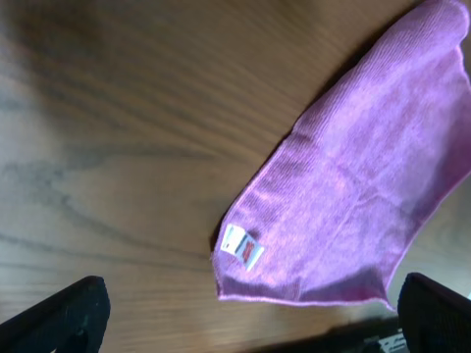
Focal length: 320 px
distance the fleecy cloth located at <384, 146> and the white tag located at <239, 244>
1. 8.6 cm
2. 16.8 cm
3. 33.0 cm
2
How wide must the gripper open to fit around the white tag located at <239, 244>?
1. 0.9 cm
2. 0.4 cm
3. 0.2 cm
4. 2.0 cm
4
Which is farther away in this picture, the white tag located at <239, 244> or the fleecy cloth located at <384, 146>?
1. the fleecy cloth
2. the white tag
1
